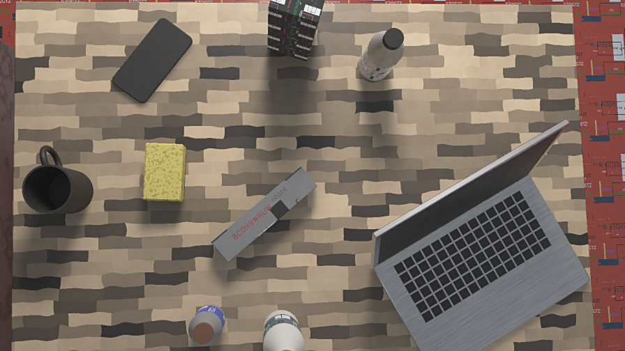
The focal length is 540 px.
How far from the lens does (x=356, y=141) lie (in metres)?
0.95

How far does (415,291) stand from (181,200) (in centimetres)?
42.4

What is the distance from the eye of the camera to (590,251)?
73.86 inches

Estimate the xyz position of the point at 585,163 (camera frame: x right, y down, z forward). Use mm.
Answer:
(957, -43, 1899)

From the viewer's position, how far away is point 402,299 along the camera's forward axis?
92.4 centimetres

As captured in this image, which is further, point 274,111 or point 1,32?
point 1,32

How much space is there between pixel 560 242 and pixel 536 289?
9.4 centimetres

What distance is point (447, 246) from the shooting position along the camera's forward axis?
93.8 centimetres

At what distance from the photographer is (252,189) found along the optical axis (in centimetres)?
92.8

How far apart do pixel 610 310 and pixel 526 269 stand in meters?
1.17

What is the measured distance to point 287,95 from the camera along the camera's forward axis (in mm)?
946

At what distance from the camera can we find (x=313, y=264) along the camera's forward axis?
3.042ft

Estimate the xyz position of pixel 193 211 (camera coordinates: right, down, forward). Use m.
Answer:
(-0.201, 0.061, 0.916)

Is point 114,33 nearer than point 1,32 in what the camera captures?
Yes

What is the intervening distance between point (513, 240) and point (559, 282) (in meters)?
0.11

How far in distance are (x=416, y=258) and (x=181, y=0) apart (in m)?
1.30

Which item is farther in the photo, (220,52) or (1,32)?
(1,32)

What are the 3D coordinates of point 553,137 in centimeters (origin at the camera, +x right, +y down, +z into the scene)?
(35.6, -5.6, 80.0)

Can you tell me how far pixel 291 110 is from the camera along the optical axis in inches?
37.19

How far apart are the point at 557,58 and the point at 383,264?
49.9 cm

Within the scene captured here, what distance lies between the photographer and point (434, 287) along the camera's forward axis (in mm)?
929
